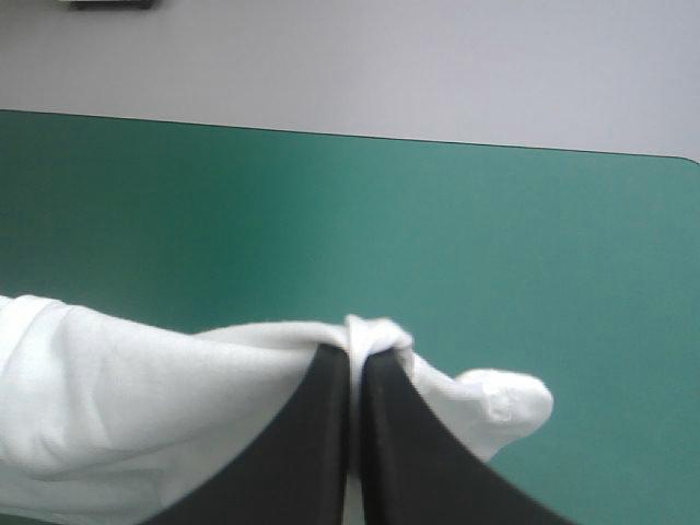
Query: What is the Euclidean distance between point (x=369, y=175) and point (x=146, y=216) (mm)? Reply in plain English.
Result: From point (x=369, y=175) to point (x=146, y=216) it is 265 millimeters.
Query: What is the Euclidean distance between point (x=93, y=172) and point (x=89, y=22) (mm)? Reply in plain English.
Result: From point (x=93, y=172) to point (x=89, y=22) it is 1920 millimeters.
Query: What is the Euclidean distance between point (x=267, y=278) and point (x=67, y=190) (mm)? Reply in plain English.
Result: From point (x=267, y=278) to point (x=67, y=190) it is 282 millimeters.
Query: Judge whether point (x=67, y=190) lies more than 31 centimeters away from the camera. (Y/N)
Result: Y
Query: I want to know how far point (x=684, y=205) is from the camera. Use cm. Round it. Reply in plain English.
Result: The z-distance from the camera to point (x=684, y=205) is 60 centimeters.
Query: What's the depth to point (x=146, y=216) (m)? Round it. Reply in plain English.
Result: From the viewpoint of this photo, point (x=146, y=216) is 0.63 meters away.
